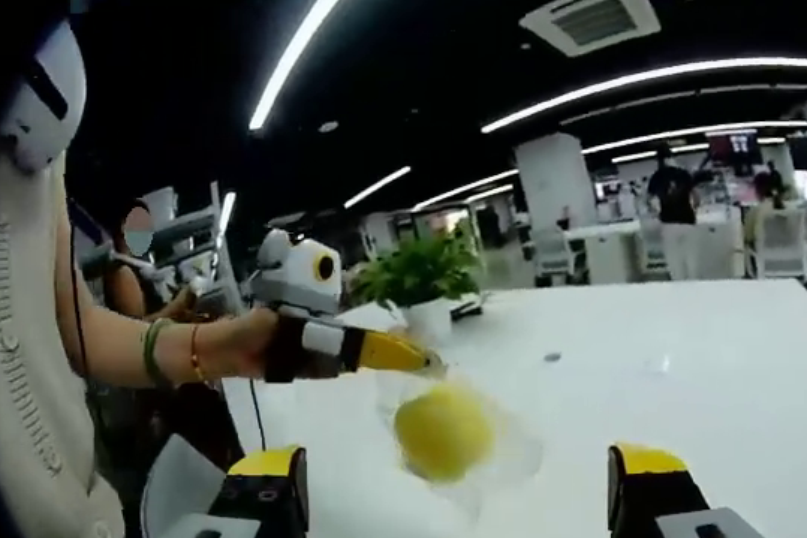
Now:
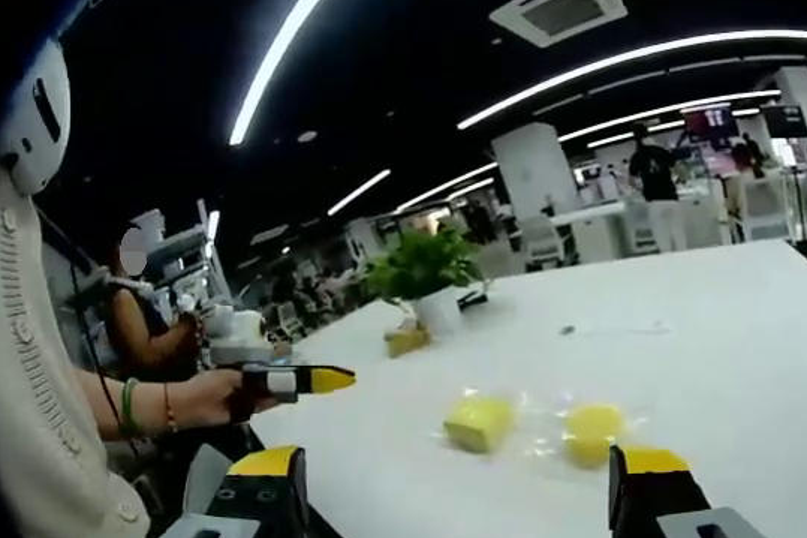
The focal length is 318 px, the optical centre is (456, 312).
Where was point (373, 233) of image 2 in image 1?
[389, 228]
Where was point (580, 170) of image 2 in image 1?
[601, 184]
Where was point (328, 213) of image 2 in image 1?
[345, 205]
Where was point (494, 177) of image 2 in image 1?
[514, 184]
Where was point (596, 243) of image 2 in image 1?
[607, 261]
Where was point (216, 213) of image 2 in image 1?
[232, 194]
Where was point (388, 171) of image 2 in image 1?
[408, 168]
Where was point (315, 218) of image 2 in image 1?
[331, 208]
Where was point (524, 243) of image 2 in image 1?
[536, 254]
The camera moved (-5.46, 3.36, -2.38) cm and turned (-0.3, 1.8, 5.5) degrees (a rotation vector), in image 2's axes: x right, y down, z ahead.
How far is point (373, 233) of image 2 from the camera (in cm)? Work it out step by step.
In image 1: (389, 228)
Lens distortion: small
Without the rotation = (389, 228) rotated by (0.3, -1.8, -5.5) degrees = (370, 233)
Shift in x = 370 - 373 = -3 px, too small to triangulate
Estimated depth ~ 556.5 cm
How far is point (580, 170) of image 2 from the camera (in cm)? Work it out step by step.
In image 1: (601, 184)
Lens distortion: too large to triangulate
Estimated depth ~ 515.6 cm
